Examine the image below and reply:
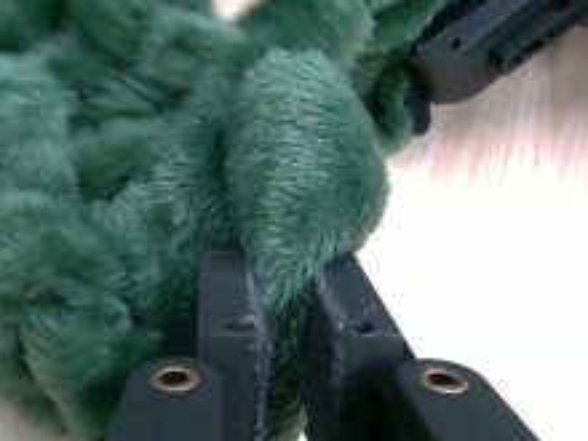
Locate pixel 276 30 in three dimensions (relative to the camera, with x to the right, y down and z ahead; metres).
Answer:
(-0.004, -0.040, 0.125)

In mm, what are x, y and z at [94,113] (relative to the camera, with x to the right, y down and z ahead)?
(-42, -22, 119)

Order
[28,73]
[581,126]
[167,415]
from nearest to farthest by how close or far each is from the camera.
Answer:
[167,415], [28,73], [581,126]

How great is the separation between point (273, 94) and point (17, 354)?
0.061 metres

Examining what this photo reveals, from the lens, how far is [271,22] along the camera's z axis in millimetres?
126

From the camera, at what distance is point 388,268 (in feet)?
0.545

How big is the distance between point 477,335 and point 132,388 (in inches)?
4.73

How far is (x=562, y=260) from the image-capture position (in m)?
0.189

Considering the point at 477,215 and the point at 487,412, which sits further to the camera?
the point at 477,215

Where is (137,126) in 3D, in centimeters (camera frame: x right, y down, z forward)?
(-3.2, -1.9, 11.8)

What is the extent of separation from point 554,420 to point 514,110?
11.3 centimetres

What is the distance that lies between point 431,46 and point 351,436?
11.9 cm

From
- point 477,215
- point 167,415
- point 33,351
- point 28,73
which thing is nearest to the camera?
point 167,415

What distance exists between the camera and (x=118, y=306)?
93mm

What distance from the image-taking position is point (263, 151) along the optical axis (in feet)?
0.318

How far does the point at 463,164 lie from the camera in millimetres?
200

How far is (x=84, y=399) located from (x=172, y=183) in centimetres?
4.1

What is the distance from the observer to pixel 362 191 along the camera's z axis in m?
0.101

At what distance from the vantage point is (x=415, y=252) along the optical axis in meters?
0.172

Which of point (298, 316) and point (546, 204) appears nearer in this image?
point (298, 316)

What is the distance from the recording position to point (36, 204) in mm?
93

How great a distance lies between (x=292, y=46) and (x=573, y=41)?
18.0 cm
